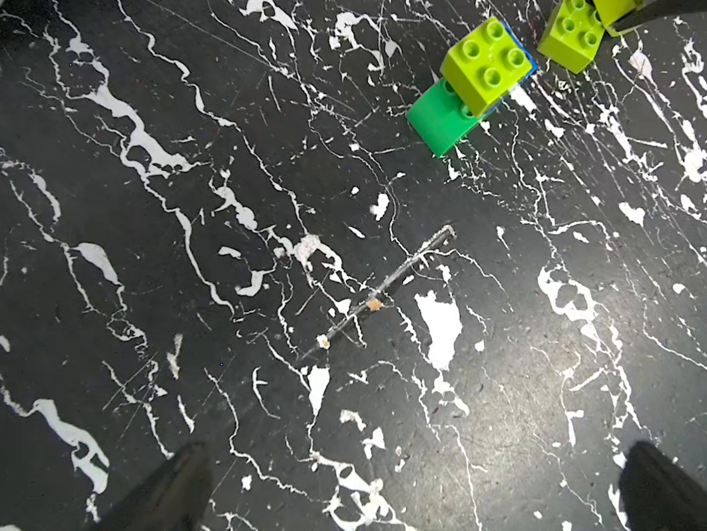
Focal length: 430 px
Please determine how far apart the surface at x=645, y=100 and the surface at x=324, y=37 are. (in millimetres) ~214 millimetres
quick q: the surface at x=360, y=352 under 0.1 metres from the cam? no
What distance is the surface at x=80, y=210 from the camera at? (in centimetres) ~24.5 centimetres
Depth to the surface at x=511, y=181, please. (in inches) ~9.8 inches
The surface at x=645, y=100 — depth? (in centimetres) ~25.2 centimetres
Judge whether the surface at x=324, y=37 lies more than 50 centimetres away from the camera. no
